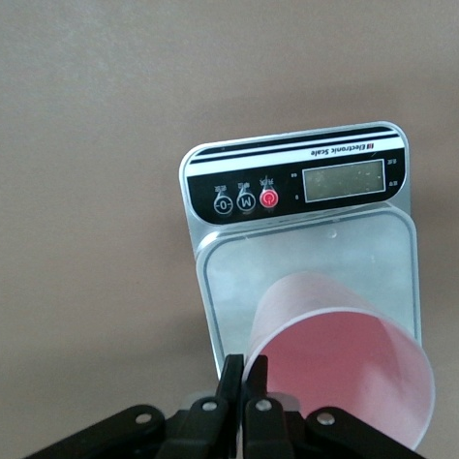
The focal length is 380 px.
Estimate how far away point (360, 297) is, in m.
0.23
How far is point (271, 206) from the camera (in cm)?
23.6
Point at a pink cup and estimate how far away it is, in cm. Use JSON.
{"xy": [336, 353], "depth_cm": 22.1}
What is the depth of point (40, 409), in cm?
28.1
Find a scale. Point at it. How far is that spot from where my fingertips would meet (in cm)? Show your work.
Where the fingertips would meet: at (245, 378), depth ≈ 16.4 cm
Scale: at (280, 205), depth ≈ 23.7 cm
Ahead = object depth - fingertip depth = 23.7 - 16.4 = 7.3 cm
Right of the fingertips ≈ 1.7 cm
Down from the fingertips ≈ -8.2 cm
Straight-line distance = sqrt(ahead^2 + right^2 + down^2) = sqrt(7.3^2 + 1.7^2 + (-8.2)^2) = 11.1 cm
